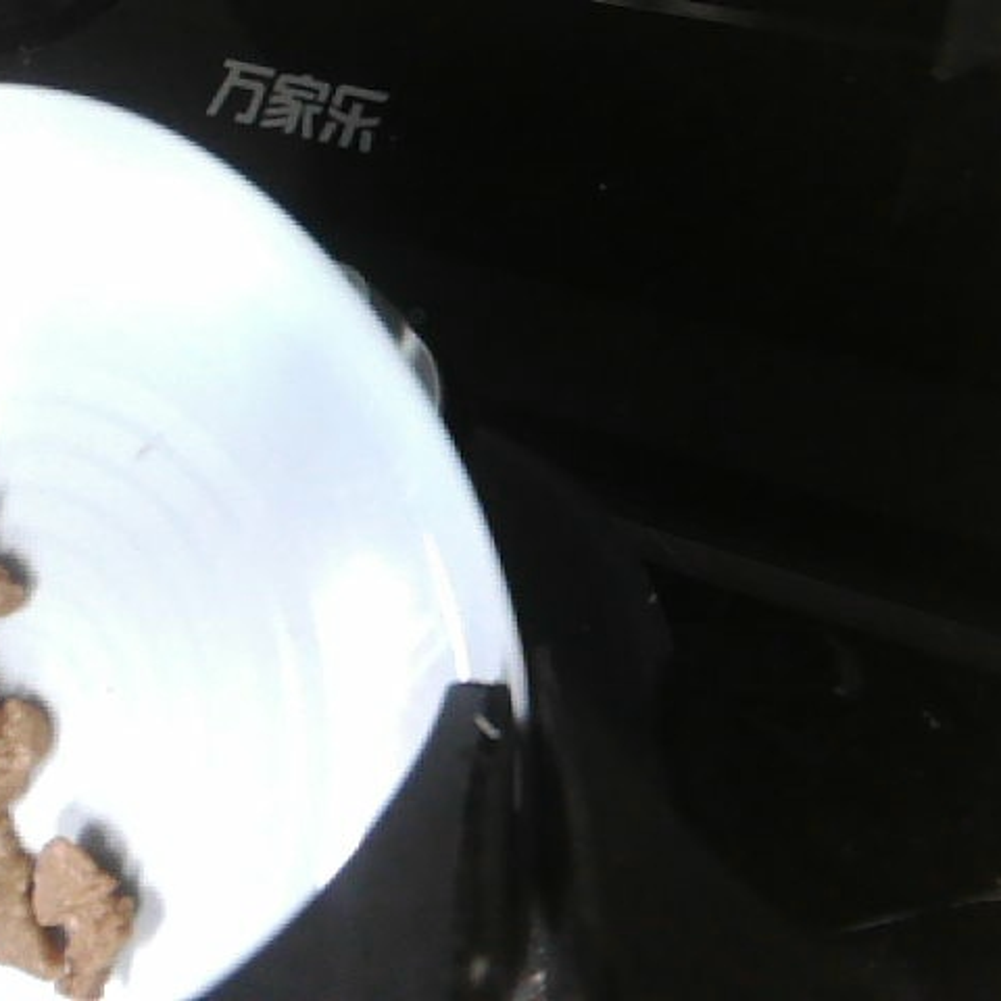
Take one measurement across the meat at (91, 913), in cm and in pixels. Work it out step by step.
Actual size: about 1.2 cm
Edges: (56, 925), (131, 900)
Size in the image = sqrt((131 - 56)^2 + (925 - 900)^2) = 79 px
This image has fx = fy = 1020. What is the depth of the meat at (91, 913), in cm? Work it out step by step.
Distance from the camera = focal length * actual size / size in the image = 1020 * 1.2 / 79 = 15.5 cm
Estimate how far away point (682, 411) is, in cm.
21.0
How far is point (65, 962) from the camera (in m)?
0.149
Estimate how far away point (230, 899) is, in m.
0.145
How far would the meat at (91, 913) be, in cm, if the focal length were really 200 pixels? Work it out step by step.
Distance from the camera = focal length * actual size / size in the image = 200 * 1.2 / 79 = 3.0 cm
